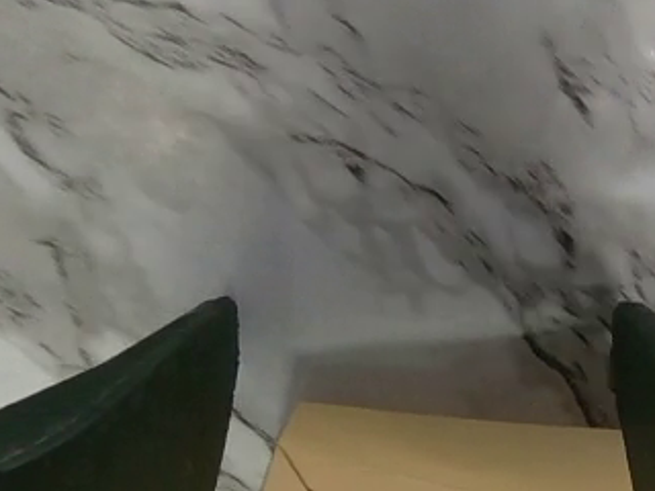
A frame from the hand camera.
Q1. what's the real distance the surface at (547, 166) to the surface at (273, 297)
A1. 57 millimeters

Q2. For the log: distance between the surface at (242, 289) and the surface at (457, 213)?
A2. 43 millimeters

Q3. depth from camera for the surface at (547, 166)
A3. 139 millimeters

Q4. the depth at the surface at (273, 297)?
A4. 156 millimeters

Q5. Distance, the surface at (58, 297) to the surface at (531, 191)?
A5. 91 millimeters

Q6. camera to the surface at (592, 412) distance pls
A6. 158 millimeters

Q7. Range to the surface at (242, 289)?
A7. 156 millimeters

